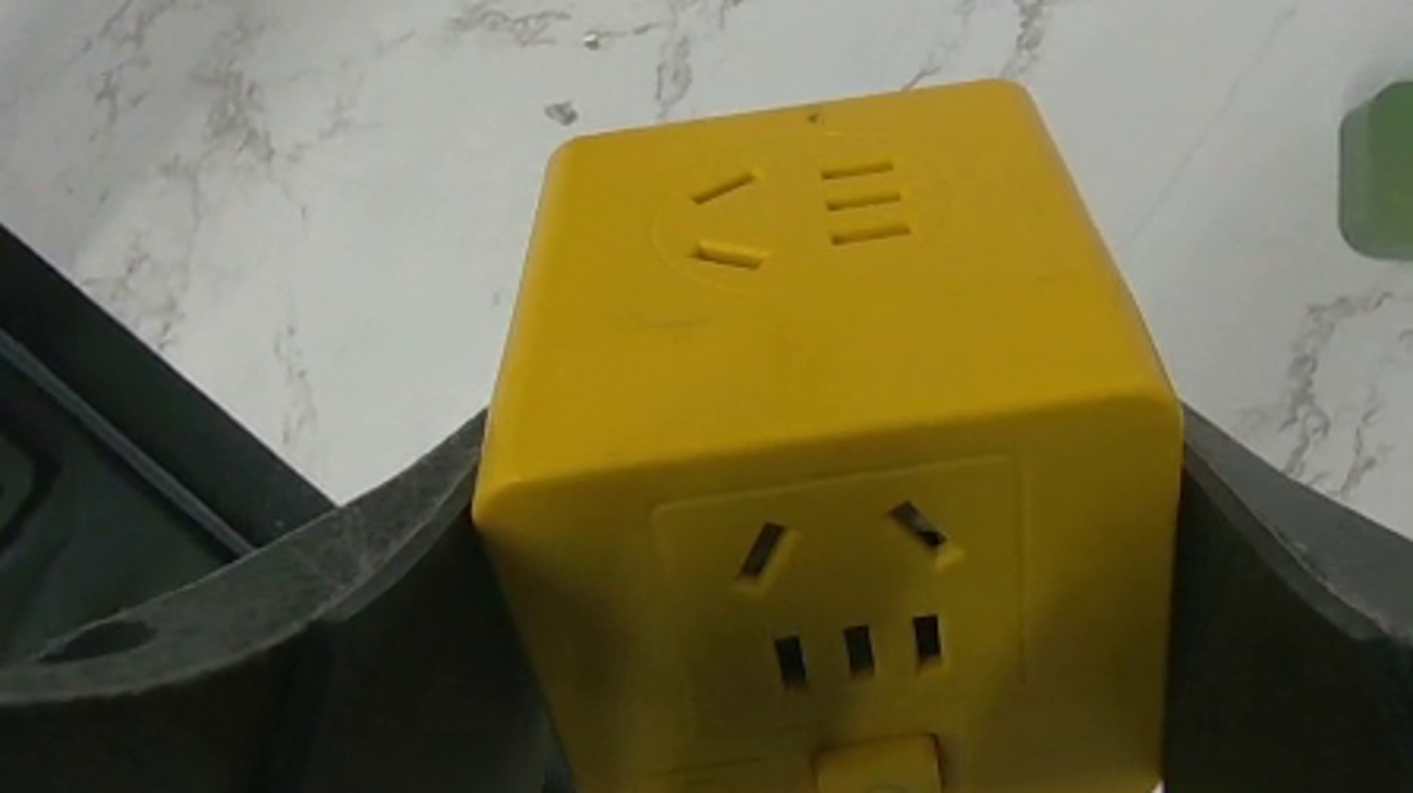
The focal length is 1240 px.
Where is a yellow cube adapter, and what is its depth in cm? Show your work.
Pixel: (835, 442)
Edges: (481, 533), (1177, 420)
Size in the image = sqrt((1177 - 481)^2 + (533 - 420)^2) = 705 px
Actual size ≈ 5.8 cm
Depth = focal length * actual size / size in the image = 1240 * 5.8 / 705 = 10.2 cm
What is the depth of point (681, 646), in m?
0.107
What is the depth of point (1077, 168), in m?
0.371
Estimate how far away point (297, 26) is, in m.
0.403
